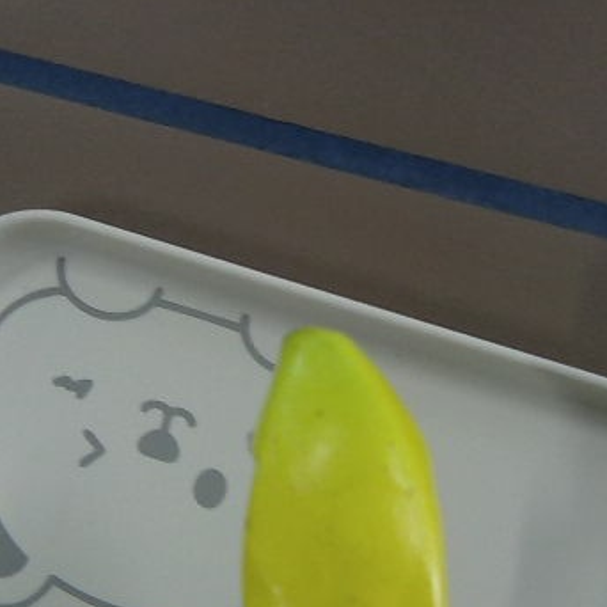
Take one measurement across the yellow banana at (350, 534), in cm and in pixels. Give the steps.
Real span ≈ 3.4 cm
Endpoints: (245, 548), (443, 523)
Apparent span = √((443 - 245)² + (548 - 523)²) = 200 px
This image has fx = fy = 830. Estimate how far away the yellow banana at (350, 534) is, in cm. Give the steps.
Distance from the camera = focal length × real span / apparent span = 830 × 3.4 / 200 = 14.1 cm
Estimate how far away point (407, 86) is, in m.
0.237
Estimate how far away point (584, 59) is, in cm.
23.4
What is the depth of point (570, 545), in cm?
21.9
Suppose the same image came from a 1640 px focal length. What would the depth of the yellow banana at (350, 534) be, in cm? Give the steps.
Distance from the camera = focal length × real span / apparent span = 1640 × 3.4 / 200 = 27.9 cm
